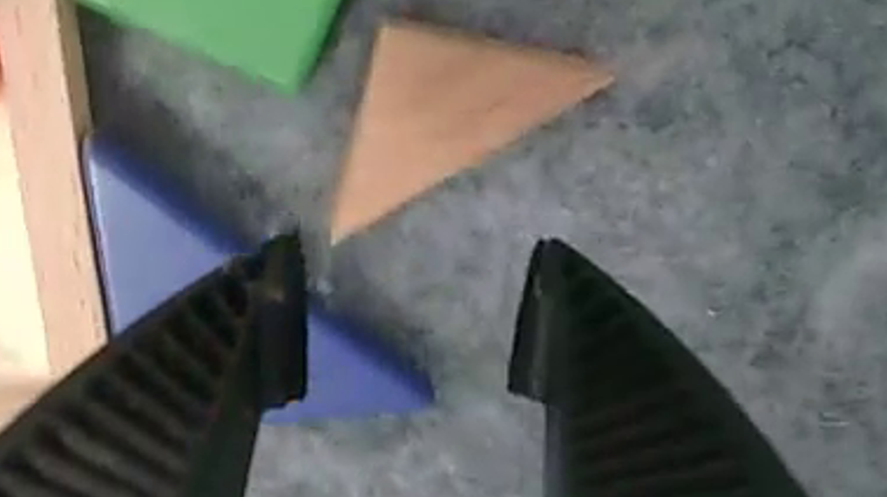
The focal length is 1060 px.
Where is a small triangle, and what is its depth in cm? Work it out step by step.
Location: (449, 116)
Opposite edges: (395, 22), (476, 164)
Apparent span = √((476 − 395)² + (164 − 22)²) = 163 px
Actual span ≈ 2.5 cm
Distance from the camera = focal length × actual span ÷ apparent span = 1060 × 2.5 ÷ 163 = 16.3 cm
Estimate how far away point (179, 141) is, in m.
0.168
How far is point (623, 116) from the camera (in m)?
0.166
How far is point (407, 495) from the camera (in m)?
0.181
